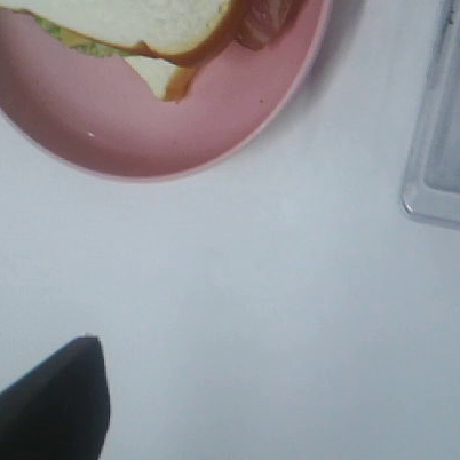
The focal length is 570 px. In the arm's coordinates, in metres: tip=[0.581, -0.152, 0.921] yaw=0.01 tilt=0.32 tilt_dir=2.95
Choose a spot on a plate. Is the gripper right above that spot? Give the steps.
Plate: pixel (85, 108)
Spot straight below the gripper: (390, 178)
Gap right in the picture: about -0.169 m
Gap up in the picture: about 0.028 m
Picture right, in the arm's axes = (cos(yaw), sin(yaw)) = (cos(0.01), sin(0.01)) = (1.000, 0.010)
Picture up, in the arm's axes = (-sin(yaw), cos(yaw)) = (-0.010, 1.000)
Move = gap right * picture right + gap up * picture up = -0.169 * (1.000, 0.010) + 0.028 * (-0.010, 1.000) = (-0.169, 0.026) m
Target = tip + move = (0.581, -0.152) + (-0.169, 0.026) = (0.412, -0.126) m
Length of the move = sqrt((-0.169)^2 + 0.026^2) = 0.171 m
Lined up (within 0.02 m)? 0.171 >= 0.02, so no
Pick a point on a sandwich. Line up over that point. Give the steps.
Sandwich: pixel (164, 17)
Spot straight below the gripper: (390, 178)
Gap right in the picture: about -0.095 m
Gap up in the picture: about 0.074 m
Picture right, in the arm's axes = (cos(yaw), sin(yaw)) = (cos(0.01), sin(0.01)) = (1.000, 0.010)
Picture up, in the arm's axes = (-sin(yaw), cos(yaw)) = (-0.010, 1.000)
Move = gap right * picture right + gap up * picture up = -0.095 * (1.000, 0.010) + 0.074 * (-0.010, 1.000) = (-0.096, 0.073) m
Target = tip + move = (0.581, -0.152) + (-0.096, 0.073) = (0.485, -0.079) m
Length of the move = sqrt((-0.096)^2 + 0.073^2) = 0.121 m
Lined up before the move (within 0.02 m)? 0.121 >= 0.02, so no
